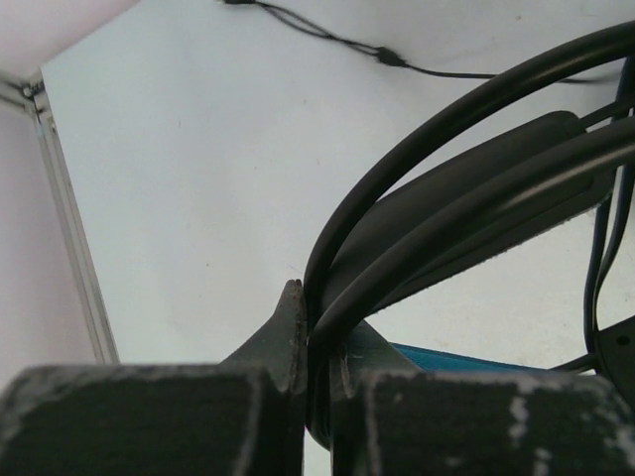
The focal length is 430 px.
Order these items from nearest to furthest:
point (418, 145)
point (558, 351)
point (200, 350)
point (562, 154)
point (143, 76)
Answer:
1. point (562, 154)
2. point (418, 145)
3. point (558, 351)
4. point (200, 350)
5. point (143, 76)

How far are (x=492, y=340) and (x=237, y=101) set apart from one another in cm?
35.4

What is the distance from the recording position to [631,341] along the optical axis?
0.17 meters

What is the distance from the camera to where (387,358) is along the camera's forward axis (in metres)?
0.08

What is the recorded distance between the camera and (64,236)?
556mm

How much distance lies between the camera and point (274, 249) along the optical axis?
44.0 centimetres

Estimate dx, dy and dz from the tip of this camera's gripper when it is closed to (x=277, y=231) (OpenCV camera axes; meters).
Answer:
(-0.042, -0.025, 0.291)

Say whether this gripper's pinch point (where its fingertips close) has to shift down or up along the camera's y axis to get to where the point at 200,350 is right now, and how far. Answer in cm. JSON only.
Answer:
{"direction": "down", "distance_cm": 10.2}

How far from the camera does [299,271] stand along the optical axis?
0.43 metres

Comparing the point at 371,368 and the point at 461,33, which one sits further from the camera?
the point at 461,33

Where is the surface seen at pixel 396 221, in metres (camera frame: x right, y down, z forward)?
(0.018, -0.004, 0.099)

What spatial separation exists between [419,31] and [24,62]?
0.50 metres

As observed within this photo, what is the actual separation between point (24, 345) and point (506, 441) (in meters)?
0.56

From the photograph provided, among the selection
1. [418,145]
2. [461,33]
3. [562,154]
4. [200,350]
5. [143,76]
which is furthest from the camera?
[143,76]

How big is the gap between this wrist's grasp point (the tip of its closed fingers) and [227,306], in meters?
0.32

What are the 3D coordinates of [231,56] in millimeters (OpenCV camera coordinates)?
(-95, -203, 476)

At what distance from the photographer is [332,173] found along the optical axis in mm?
428

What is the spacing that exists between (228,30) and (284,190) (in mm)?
200

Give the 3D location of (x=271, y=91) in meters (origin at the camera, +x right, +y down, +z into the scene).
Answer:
(-0.049, -0.156, 0.457)

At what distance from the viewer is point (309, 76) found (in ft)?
1.46

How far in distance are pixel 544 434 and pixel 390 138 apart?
0.40m

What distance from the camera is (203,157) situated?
475 mm

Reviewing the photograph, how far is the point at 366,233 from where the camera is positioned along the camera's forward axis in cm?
10.4

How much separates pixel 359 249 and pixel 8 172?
59.5 cm

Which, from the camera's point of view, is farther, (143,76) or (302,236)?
(143,76)

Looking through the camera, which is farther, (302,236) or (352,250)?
(302,236)

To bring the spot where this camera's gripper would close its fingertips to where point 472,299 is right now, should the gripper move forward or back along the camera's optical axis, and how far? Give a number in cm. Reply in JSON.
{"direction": "forward", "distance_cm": 22.9}
